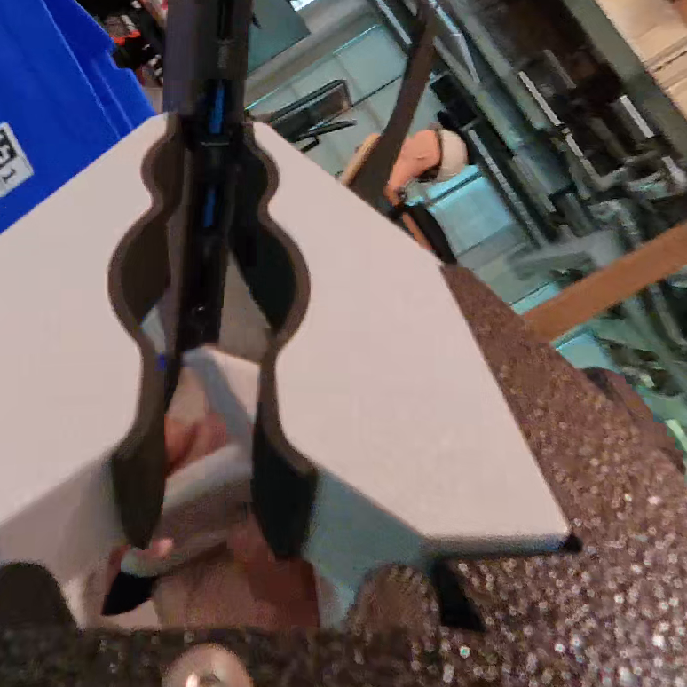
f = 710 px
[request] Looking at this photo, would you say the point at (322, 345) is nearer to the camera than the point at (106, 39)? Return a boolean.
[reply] True
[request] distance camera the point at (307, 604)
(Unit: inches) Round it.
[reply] Approx. 9 inches
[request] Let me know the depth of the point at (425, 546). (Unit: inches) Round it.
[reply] Approx. 3 inches
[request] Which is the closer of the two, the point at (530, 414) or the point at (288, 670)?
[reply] The point at (288, 670)
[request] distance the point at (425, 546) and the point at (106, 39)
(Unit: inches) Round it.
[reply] Approx. 24 inches
